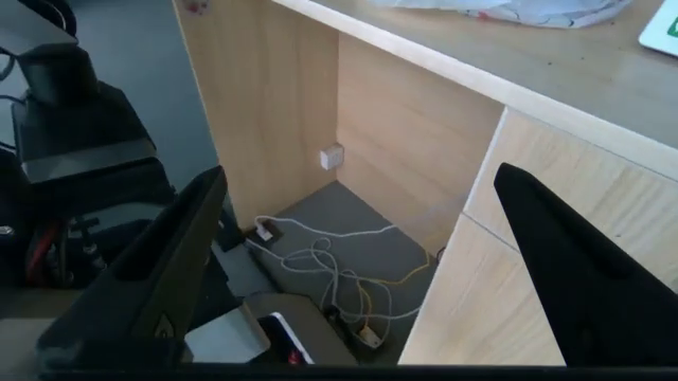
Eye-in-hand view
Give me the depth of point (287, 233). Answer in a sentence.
In camera coordinates, point (287, 233) has a depth of 53.4 in.

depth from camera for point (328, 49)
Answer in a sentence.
The estimated depth of point (328, 49) from the camera is 43.2 in.

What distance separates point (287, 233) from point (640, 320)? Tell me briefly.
Straight-line distance, point (287, 233) to point (640, 320): 51.9 in.

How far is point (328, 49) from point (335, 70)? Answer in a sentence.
Point (328, 49) and point (335, 70) sit about 3.2 in from each other.

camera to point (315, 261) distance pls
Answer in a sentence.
Seen from the camera, point (315, 261) lies at a depth of 50.1 in.

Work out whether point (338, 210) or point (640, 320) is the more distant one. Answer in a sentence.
Out of point (338, 210) and point (640, 320), the one further from the camera is point (338, 210).

